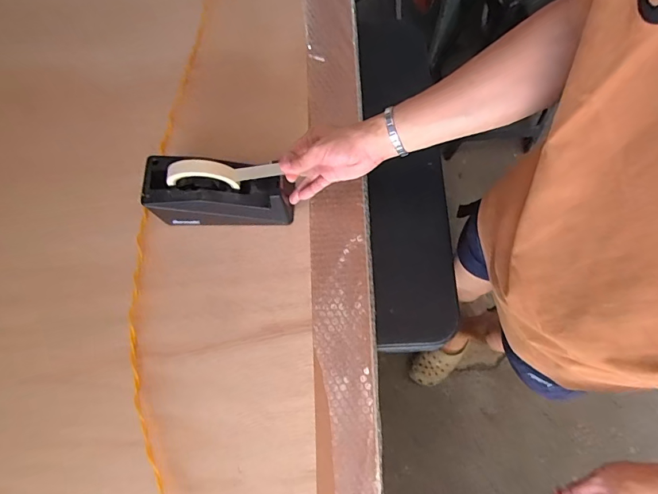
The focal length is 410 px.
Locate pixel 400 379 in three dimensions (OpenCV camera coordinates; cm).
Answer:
(22.1, 41.2, 126.4)

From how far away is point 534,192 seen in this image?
0.41m

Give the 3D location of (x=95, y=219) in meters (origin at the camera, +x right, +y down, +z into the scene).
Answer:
(-0.381, -0.045, 0.665)

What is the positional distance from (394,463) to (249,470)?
2.596ft

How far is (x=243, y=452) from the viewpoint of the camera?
551mm

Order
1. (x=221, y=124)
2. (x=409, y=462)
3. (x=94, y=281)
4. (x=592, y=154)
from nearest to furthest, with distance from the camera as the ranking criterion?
1. (x=592, y=154)
2. (x=94, y=281)
3. (x=221, y=124)
4. (x=409, y=462)

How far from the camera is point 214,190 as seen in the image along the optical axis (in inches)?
22.46

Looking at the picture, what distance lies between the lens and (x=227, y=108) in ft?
2.35

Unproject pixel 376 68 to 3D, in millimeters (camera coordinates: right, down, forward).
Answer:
(162, -608, 1393)

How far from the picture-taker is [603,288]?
1.160 ft

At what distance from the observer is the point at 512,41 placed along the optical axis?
15.90 inches

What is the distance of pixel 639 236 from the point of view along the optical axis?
0.981 feet

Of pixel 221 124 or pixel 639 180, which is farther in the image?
pixel 221 124

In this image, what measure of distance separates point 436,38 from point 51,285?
1292 mm

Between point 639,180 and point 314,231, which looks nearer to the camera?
point 639,180

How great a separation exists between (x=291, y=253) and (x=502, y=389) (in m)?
0.95

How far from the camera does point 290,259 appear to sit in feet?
2.04

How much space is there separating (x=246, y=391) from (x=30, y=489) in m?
0.32

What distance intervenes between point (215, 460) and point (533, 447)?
3.358 ft

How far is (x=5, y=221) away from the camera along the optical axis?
2.214 feet

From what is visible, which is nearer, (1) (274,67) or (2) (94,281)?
(2) (94,281)

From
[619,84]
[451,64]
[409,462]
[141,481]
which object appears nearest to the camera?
[619,84]

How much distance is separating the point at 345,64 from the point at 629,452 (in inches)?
49.25
